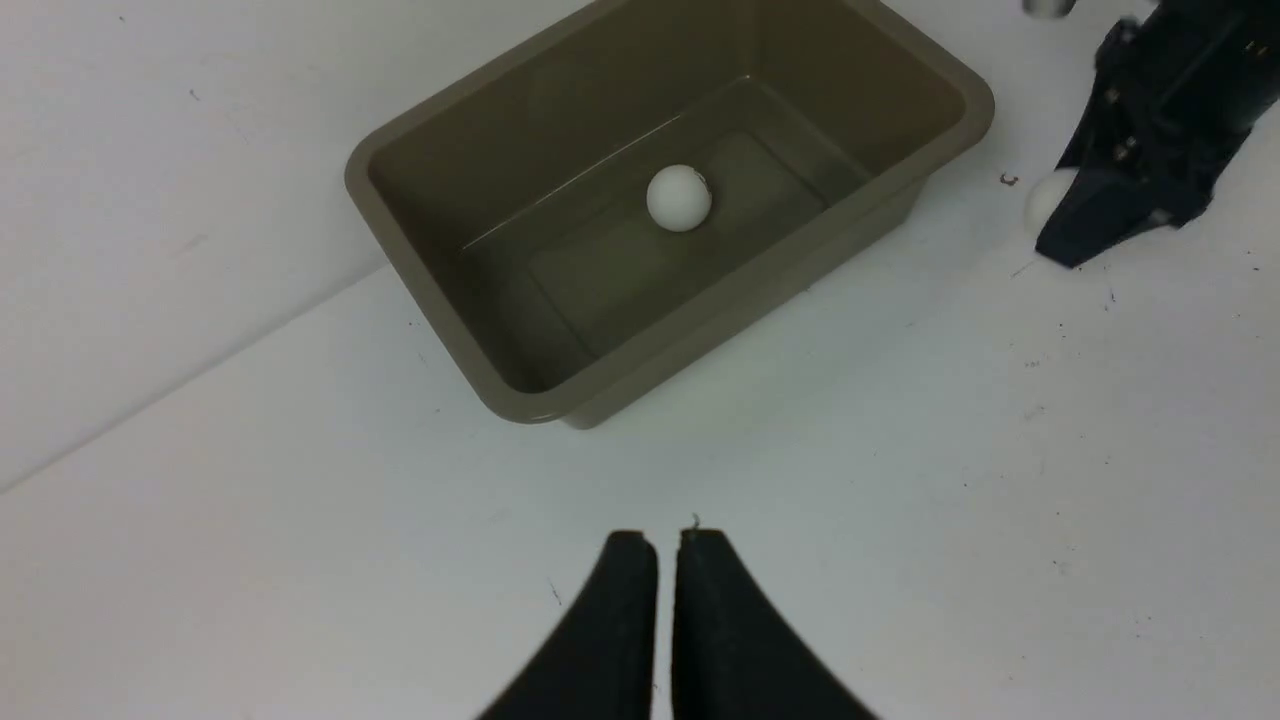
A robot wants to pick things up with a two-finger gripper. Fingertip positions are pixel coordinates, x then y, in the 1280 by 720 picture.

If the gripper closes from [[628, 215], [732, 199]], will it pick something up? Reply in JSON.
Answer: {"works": true}

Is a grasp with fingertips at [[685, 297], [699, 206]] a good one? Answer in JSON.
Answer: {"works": false, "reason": "finger_hits_object"}

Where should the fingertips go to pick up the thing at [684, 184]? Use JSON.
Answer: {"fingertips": [[629, 204], [735, 230]]}

